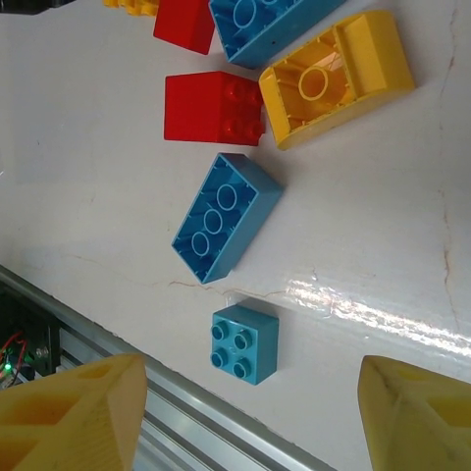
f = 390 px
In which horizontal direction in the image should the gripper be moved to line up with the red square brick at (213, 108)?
left
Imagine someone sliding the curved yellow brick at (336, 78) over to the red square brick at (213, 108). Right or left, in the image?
left
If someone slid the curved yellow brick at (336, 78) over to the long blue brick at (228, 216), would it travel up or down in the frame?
down
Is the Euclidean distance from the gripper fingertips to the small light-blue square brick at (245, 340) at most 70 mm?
No.
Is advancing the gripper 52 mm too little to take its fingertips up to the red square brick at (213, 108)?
Yes.
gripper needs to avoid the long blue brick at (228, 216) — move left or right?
right
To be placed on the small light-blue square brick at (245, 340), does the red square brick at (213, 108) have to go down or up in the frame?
down
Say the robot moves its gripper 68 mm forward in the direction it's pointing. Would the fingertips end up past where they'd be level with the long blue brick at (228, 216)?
No.
